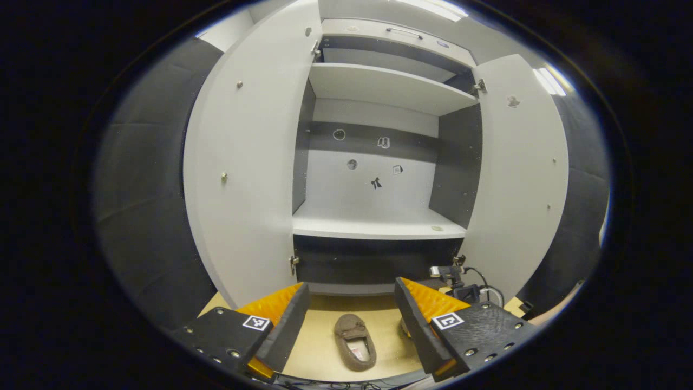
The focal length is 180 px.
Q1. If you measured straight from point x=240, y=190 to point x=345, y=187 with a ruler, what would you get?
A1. approx. 50.4cm

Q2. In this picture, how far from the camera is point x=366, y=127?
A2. approx. 59.9cm

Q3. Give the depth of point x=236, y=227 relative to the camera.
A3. approx. 14.6cm

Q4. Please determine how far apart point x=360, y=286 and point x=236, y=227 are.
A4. approx. 40.7cm

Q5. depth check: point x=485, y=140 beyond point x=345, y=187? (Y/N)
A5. N

